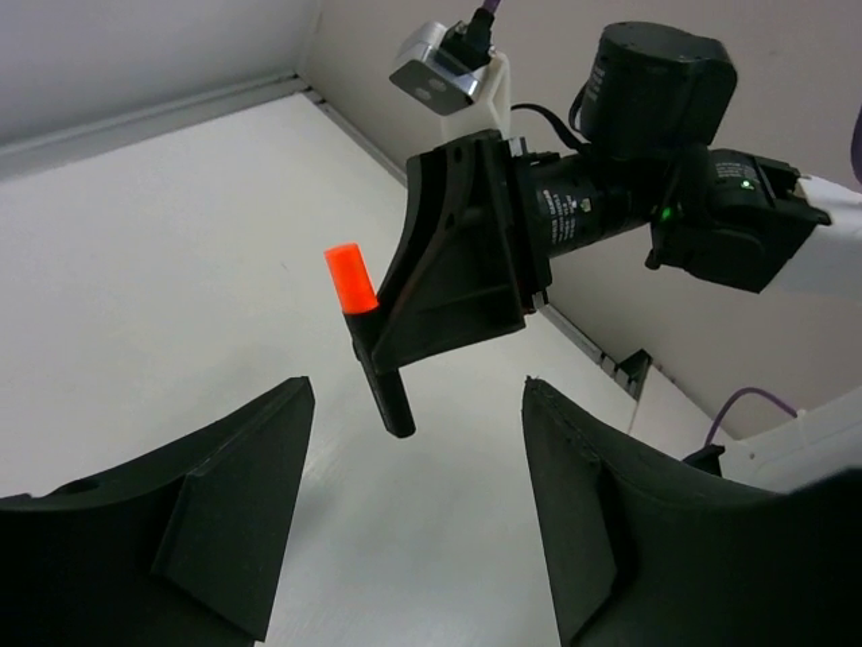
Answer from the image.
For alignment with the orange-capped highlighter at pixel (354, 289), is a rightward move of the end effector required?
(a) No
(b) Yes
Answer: a
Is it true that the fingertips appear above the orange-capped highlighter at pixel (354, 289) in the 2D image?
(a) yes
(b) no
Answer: b
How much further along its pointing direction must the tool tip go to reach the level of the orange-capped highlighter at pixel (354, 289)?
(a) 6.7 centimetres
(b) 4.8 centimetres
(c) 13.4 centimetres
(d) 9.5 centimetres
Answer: d
